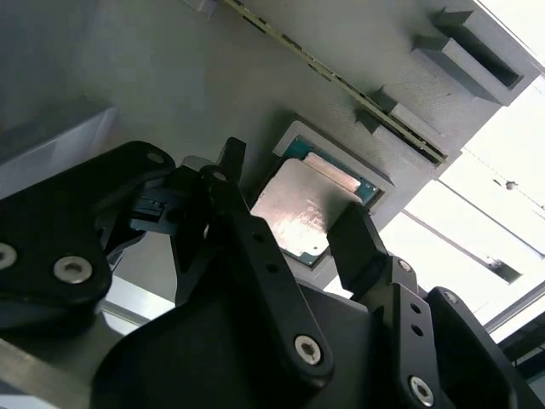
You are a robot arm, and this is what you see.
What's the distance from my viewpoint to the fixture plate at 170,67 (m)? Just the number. 0.141
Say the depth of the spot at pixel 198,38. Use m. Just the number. 0.135
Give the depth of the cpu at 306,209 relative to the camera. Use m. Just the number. 0.155
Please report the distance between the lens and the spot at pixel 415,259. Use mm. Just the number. 194
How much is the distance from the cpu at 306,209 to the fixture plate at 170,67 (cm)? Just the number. 8.5
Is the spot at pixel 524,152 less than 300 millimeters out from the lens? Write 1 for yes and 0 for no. 1
